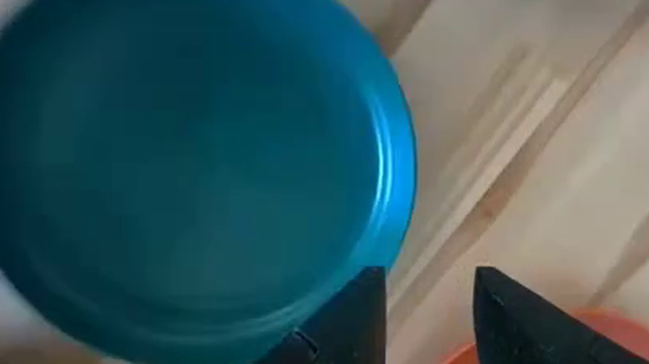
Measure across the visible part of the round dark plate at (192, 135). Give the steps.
Physical size ≈ 20.1 cm
Edges: (5, 274), (360, 28)
Apparent size = √((360 - 5)² + (274 - 28)²) = 432 px
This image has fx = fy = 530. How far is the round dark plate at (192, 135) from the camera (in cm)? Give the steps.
Distance from the camera = focal length · physical size / apparent size = 530 · 20.1 / 432 = 24.7 cm
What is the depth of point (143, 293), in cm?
26.4
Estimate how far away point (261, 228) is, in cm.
27.2
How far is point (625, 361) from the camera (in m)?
0.067
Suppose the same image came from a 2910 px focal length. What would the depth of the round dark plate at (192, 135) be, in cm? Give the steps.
Distance from the camera = focal length · physical size / apparent size = 2910 · 20.1 / 432 = 135.4 cm
